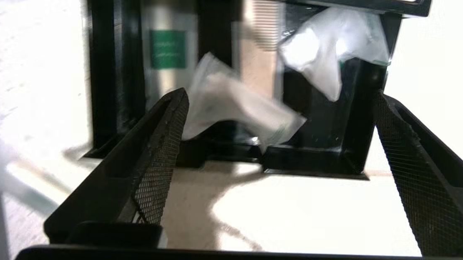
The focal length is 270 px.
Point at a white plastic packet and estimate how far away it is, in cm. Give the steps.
Location: (340, 35)
Edge pixels: (302, 74), (379, 20)
Apparent size = sqrt((379 - 302)^2 + (74 - 20)^2) = 94 px
Physical size: about 6.5 cm
Distance = focal length * physical size / apparent size = 270 * 6.5 / 94 = 18.7 cm
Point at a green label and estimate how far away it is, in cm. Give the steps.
Location: (168, 40)
Edge pixels: (168, 30), (168, 68)
Apparent size = 68 - 30 = 38 px
Physical size: about 2.7 cm
Distance = focal length * physical size / apparent size = 270 * 2.7 / 38 = 19.2 cm
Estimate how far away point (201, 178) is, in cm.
25.2
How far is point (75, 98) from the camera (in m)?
0.225
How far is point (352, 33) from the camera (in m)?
0.192
